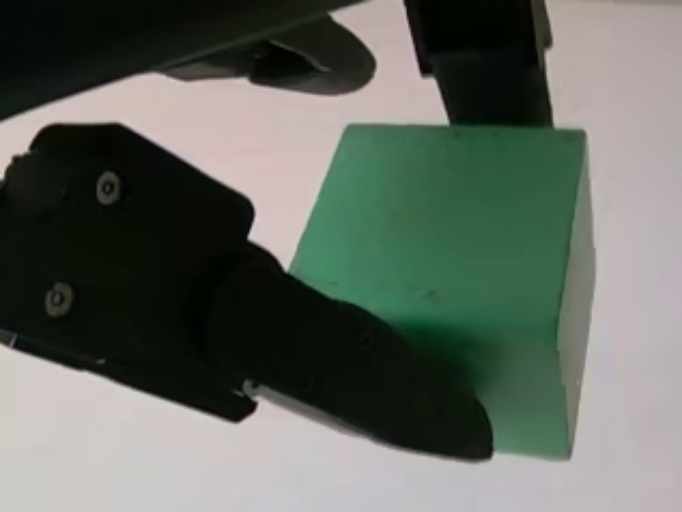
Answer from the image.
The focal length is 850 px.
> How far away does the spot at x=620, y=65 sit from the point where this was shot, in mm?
About 516 millimetres
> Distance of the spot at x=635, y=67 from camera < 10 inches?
No
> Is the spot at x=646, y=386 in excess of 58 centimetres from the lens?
No
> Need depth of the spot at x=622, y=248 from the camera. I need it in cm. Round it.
About 38 centimetres
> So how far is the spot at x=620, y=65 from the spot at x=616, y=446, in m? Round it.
About 0.30 metres
